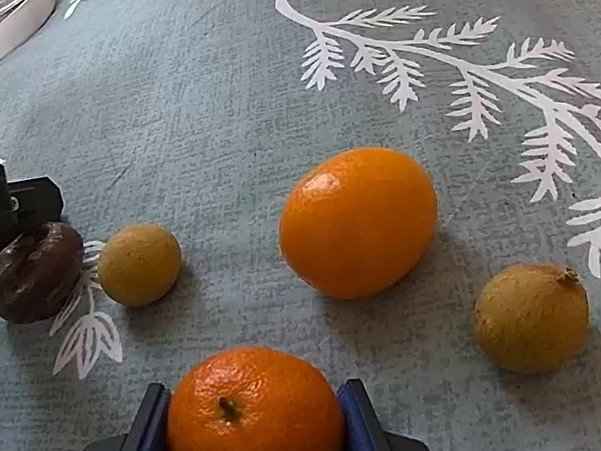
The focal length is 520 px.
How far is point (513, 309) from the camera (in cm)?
10.4
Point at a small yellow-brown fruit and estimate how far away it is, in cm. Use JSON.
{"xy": [533, 314], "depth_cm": 10.2}
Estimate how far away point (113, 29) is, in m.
0.34
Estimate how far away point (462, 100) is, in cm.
17.9
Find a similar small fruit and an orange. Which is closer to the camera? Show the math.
Similar small fruit: pixel (138, 261), depth ~ 15.7 cm
Orange: pixel (256, 421), depth ~ 9.7 cm
Comparison: 9.7 < 15.7
Answer: orange
